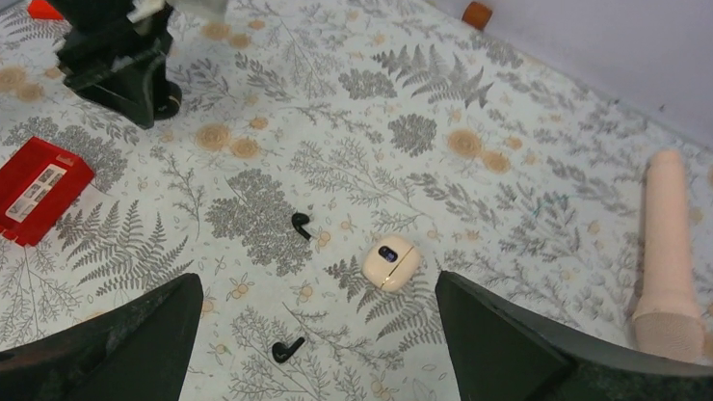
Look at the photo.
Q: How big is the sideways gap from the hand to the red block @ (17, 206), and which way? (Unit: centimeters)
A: left 31.5 cm
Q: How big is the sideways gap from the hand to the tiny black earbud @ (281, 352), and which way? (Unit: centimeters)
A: left 3.3 cm
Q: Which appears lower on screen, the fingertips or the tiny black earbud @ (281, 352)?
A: the tiny black earbud @ (281, 352)
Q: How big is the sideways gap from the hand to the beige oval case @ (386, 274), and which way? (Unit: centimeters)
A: right 6.1 cm
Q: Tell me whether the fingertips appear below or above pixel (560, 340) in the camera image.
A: above
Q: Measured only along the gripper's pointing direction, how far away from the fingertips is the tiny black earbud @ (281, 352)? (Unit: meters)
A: 0.070 m
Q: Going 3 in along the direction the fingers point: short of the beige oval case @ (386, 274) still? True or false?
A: true
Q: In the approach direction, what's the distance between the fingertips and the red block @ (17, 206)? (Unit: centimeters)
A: 21.2 cm
